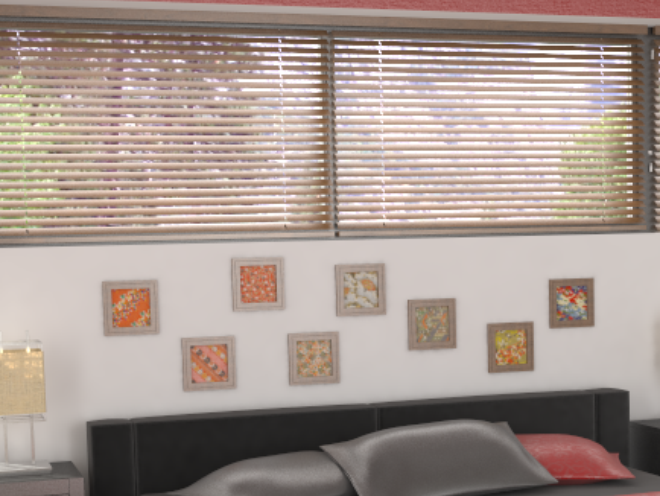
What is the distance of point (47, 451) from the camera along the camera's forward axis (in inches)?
193

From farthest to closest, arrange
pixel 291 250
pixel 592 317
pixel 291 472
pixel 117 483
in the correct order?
pixel 592 317 > pixel 291 250 > pixel 117 483 > pixel 291 472

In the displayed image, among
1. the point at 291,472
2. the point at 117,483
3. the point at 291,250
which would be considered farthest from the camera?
the point at 291,250

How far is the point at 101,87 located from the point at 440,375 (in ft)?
5.69

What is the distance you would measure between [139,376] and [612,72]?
8.07 feet

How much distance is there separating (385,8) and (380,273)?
1045 millimetres

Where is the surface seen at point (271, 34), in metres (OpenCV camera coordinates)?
(-0.23, -0.84, 5.44)

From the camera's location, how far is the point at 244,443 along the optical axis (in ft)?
16.2

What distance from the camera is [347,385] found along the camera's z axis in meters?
5.24

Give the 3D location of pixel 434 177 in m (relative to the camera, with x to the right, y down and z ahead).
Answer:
(0.44, -0.29, 5.71)

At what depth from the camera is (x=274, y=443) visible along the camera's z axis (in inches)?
195

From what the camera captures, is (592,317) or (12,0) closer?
(12,0)

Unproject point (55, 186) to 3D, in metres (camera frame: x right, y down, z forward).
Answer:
(-1.04, -0.23, 5.20)

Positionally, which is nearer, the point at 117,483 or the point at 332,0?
the point at 117,483

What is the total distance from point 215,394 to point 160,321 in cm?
35

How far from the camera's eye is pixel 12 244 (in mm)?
5190

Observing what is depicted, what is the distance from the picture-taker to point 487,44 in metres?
5.73

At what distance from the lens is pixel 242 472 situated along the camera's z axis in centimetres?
441

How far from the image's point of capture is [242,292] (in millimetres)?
5123

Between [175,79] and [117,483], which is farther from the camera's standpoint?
[175,79]

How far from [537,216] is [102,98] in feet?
6.14

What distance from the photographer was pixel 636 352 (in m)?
5.60

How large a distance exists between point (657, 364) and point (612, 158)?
0.95m
